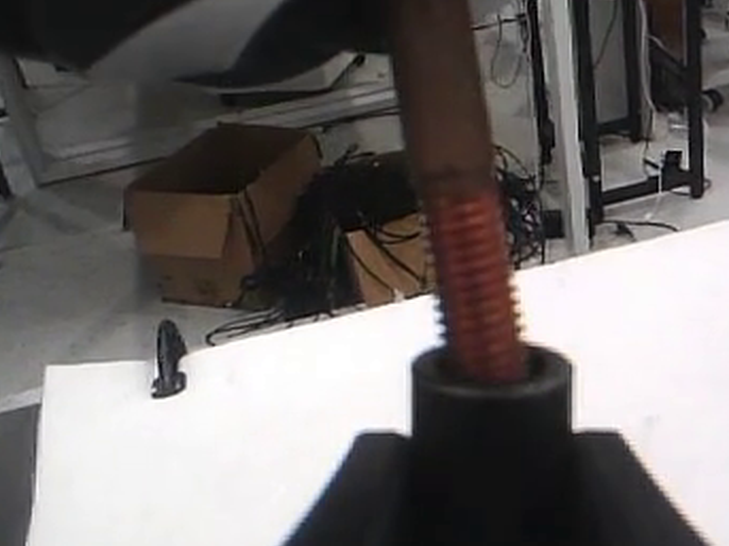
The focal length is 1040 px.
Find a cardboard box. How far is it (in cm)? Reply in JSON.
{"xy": [211, 211], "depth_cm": 203.0}
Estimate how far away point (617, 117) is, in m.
2.557
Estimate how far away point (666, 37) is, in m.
2.564
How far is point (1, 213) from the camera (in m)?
2.703
